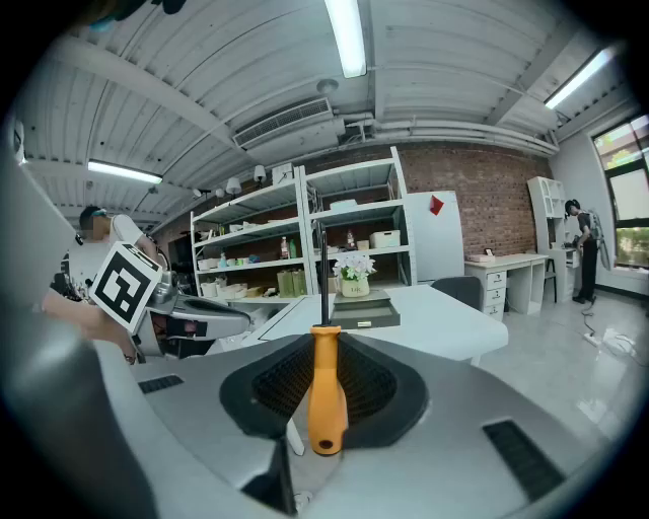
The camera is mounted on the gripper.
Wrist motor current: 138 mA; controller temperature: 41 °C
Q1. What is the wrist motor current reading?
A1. The wrist motor current is 138 mA.

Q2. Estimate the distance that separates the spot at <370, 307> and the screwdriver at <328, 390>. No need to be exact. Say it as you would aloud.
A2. Two feet

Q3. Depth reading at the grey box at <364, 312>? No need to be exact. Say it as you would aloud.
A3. Two feet

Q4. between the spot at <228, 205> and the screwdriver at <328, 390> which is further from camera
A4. The spot at <228, 205>

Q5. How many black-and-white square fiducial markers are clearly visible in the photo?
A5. There is one black-and-white square marker.

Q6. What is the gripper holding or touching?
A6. The gripper is holding a screwdriver with an orange handle and a dark shaft.

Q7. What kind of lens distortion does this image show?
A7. Wide-angle fisheye distortion

